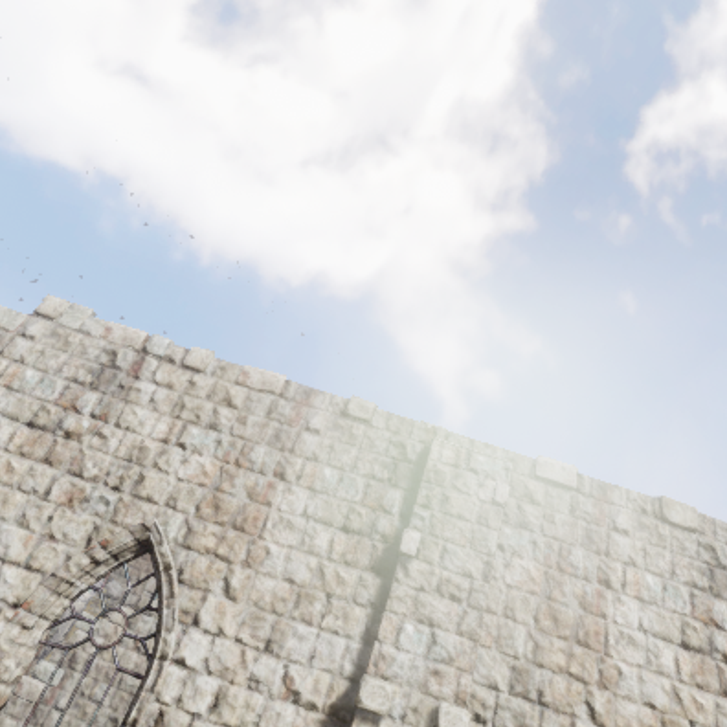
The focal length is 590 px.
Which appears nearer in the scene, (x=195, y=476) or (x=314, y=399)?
(x=195, y=476)

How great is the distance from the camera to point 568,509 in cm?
912

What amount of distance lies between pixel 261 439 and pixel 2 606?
369 cm

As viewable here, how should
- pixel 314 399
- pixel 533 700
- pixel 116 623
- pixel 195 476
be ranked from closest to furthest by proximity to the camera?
pixel 533 700, pixel 195 476, pixel 314 399, pixel 116 623

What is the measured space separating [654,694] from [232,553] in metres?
5.94

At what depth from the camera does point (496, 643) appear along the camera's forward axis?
818cm

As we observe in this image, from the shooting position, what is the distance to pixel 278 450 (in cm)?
947

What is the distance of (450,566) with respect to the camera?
8.42 metres

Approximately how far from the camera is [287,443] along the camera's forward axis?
9.54m

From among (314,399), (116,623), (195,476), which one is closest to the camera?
(195,476)

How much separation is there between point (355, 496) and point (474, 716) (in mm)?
3141

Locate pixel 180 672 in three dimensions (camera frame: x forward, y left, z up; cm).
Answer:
(809, 217, -376)

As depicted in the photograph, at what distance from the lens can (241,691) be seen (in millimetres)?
7985

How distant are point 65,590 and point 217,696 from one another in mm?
2538

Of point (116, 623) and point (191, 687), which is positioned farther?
point (116, 623)

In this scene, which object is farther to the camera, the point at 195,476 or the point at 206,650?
the point at 195,476

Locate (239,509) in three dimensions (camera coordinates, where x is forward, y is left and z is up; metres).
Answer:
(9.03, 1.71, -2.05)

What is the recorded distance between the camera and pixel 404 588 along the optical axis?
8.28 meters

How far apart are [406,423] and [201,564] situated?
355cm

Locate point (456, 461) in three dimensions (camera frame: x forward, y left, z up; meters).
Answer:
(9.20, -1.48, -1.49)

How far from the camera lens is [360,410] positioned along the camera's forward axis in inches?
386

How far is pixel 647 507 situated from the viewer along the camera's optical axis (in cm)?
916

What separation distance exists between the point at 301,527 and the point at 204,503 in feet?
4.74
